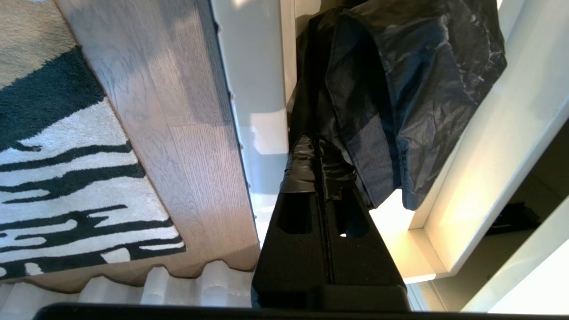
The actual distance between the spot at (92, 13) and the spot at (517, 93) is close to 53.6 cm.
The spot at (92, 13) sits 42.1 cm from the camera.
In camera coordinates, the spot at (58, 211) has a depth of 65.4 cm.
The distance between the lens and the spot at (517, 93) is 22.2 cm.
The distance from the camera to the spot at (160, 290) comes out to 82.4 cm.
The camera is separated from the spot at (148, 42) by 45.9 cm.
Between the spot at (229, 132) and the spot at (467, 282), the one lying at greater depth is the spot at (229, 132).
